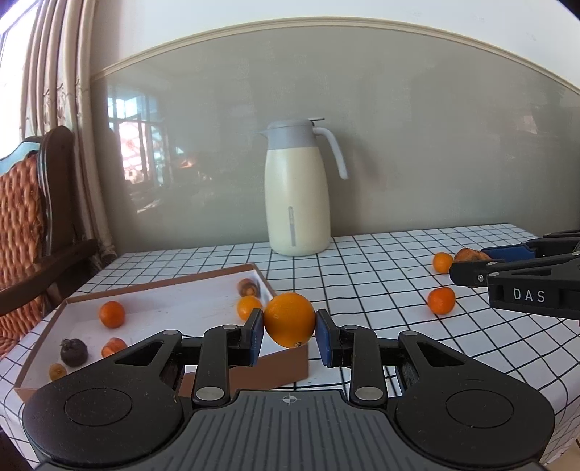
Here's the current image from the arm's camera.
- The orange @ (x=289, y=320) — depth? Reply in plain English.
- Close to 14.2 centimeters.
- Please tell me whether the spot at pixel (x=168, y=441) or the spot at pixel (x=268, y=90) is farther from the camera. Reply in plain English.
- The more distant is the spot at pixel (x=268, y=90).
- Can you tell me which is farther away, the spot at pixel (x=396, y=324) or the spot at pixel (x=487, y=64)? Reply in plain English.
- The spot at pixel (x=487, y=64), it's more distant.
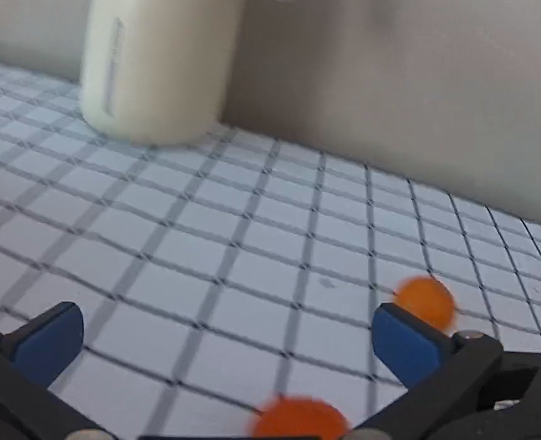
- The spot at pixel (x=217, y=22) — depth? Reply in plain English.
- Close to 36.7 centimeters.
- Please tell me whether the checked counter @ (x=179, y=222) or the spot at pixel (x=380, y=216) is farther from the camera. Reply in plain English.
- The more distant is the spot at pixel (x=380, y=216).
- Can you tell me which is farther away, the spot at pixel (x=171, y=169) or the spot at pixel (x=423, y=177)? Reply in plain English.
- The spot at pixel (x=423, y=177), it's more distant.
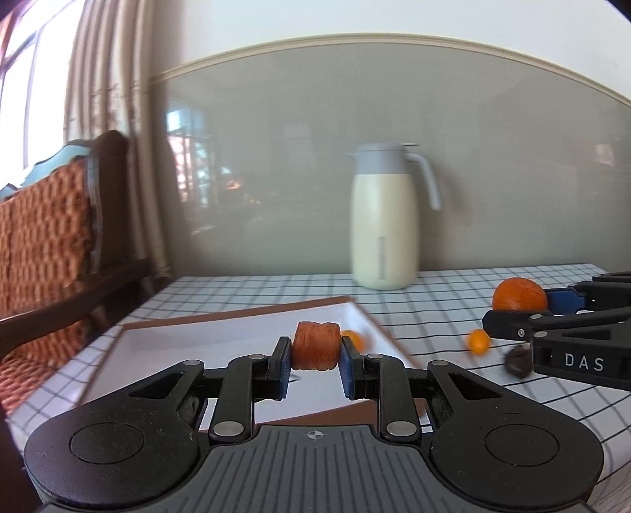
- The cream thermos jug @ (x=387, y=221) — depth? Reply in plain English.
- Close to 51.7 centimeters.
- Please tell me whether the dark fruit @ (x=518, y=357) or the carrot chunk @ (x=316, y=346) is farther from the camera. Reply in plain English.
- The more distant is the dark fruit.
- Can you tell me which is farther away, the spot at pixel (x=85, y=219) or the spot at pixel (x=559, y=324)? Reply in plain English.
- The spot at pixel (x=85, y=219), it's more distant.
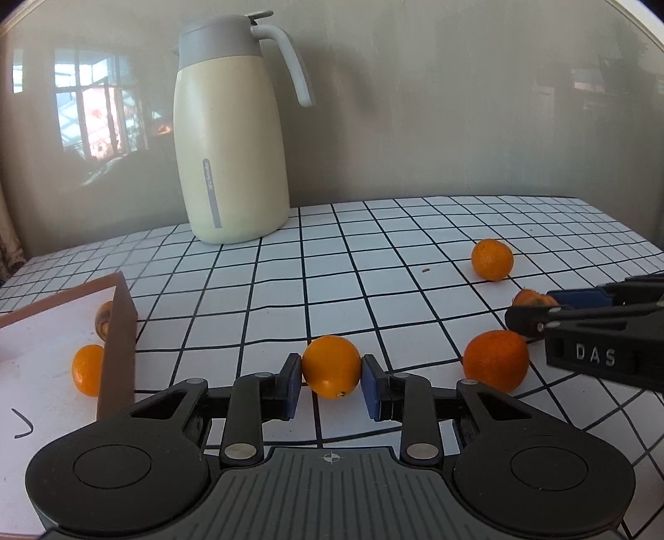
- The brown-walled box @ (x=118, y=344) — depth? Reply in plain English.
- Close to 16.9 centimeters.
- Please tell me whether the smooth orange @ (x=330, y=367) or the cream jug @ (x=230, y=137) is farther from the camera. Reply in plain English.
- The more distant is the cream jug.
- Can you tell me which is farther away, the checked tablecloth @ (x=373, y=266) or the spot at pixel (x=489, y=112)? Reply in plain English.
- The spot at pixel (x=489, y=112), it's more distant.
